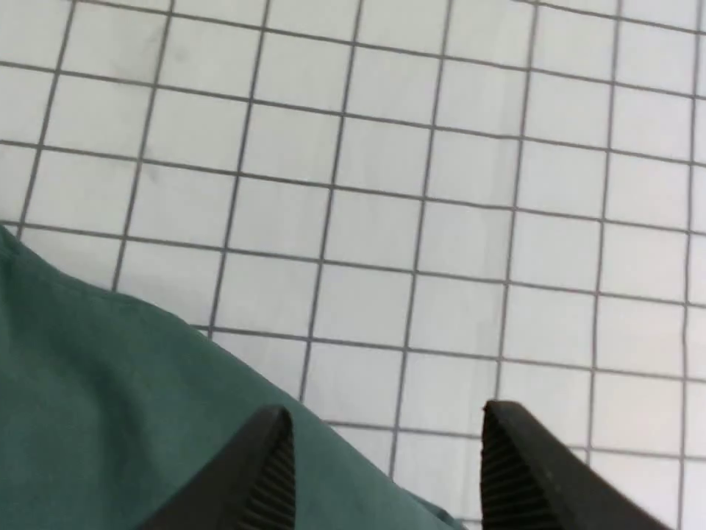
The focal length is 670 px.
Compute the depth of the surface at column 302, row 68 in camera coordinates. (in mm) 339 mm.
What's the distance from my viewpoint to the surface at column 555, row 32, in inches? 14.0 in.
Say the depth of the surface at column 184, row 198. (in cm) 32.3 cm.
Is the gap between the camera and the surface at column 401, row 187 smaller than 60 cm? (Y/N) Y.
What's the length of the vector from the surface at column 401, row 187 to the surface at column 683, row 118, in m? 0.156 m.
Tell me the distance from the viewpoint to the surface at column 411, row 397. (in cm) 31.6 cm.
